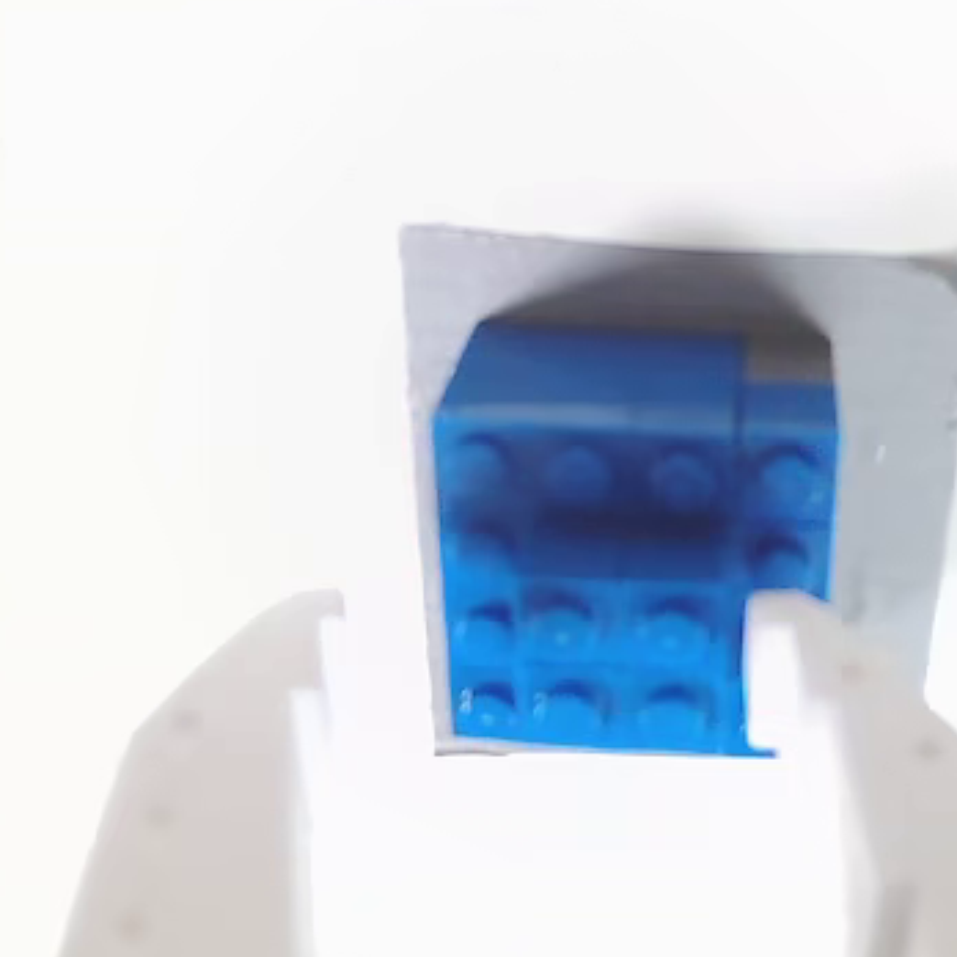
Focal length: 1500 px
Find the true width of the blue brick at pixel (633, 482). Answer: 3.5 cm
